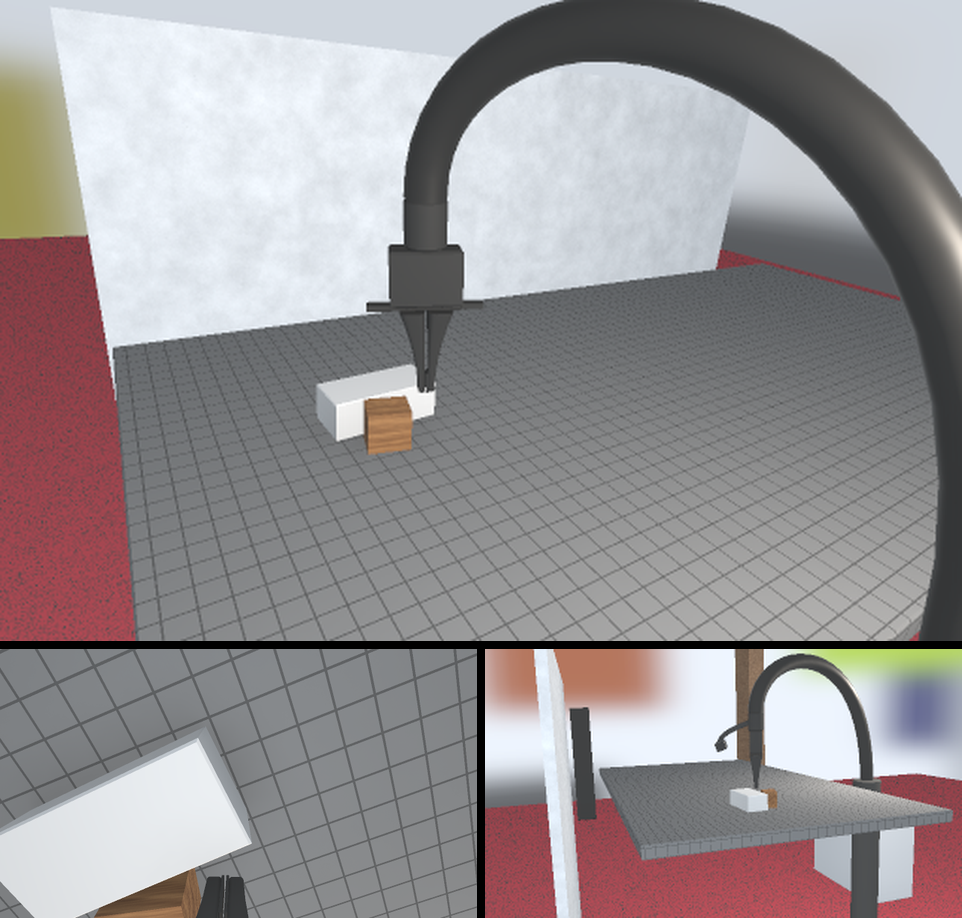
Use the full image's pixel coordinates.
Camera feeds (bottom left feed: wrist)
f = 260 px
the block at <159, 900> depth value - 0.136 m
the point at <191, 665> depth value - 0.135 m
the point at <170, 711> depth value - 0.141 m
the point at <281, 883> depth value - 0.181 m
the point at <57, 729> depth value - 0.142 m
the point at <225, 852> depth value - 0.123 m
